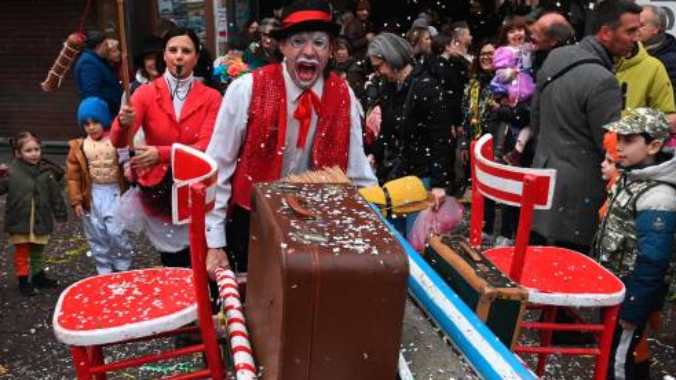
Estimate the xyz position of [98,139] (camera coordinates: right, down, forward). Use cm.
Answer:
(-178, -37, 545)

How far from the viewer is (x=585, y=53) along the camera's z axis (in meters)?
4.20

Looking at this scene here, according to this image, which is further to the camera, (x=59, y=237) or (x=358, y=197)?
(x=59, y=237)

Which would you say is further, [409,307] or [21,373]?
[21,373]

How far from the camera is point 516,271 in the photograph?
2.61 metres

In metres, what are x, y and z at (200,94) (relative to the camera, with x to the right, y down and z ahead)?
(-0.84, -0.59, 4.48)

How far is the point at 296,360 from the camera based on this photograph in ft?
5.65

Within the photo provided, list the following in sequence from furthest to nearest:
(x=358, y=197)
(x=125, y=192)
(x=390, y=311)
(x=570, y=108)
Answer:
(x=125, y=192), (x=570, y=108), (x=358, y=197), (x=390, y=311)

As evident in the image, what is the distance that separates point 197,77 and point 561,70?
225cm

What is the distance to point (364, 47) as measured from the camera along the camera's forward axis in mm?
11351

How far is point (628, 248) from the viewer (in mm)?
3381

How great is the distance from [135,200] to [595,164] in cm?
280

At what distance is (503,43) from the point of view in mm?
7626

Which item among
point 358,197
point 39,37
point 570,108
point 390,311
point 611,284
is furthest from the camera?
point 39,37

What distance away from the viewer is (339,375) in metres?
1.77

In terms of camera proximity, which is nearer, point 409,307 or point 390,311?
point 390,311

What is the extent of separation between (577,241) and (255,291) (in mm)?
2628

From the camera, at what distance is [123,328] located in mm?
2408

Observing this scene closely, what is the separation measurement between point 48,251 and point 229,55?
3.40 meters

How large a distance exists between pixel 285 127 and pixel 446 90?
3.71 metres

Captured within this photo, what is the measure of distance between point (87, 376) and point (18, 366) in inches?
90.0

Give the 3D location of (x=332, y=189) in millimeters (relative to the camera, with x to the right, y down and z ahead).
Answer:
(-16, -1, 2254)

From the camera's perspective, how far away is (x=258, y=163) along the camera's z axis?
314cm
